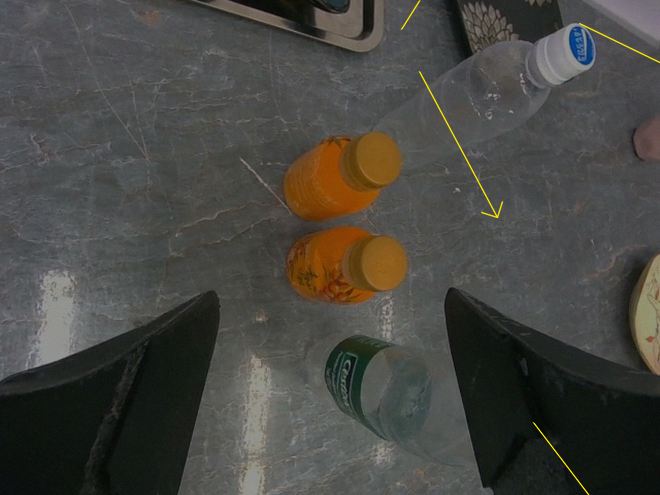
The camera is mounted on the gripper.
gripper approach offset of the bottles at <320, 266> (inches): 4.2
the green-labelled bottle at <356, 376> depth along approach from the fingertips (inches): 1.2
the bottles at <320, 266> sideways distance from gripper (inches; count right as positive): -0.4
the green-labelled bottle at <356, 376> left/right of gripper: right
